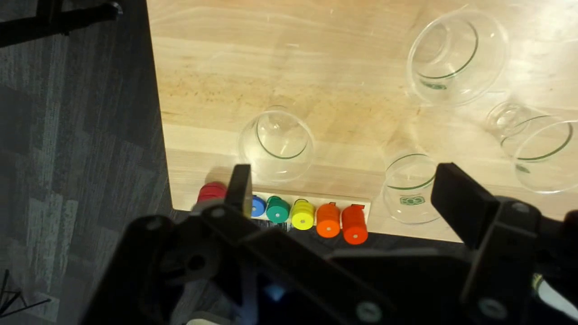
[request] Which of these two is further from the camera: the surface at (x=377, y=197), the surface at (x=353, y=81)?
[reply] The surface at (x=377, y=197)
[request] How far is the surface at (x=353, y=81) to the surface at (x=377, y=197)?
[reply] 0.199 metres
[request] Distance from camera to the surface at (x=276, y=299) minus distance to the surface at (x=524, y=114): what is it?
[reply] -0.373 metres
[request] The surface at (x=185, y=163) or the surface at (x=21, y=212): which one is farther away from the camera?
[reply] The surface at (x=21, y=212)
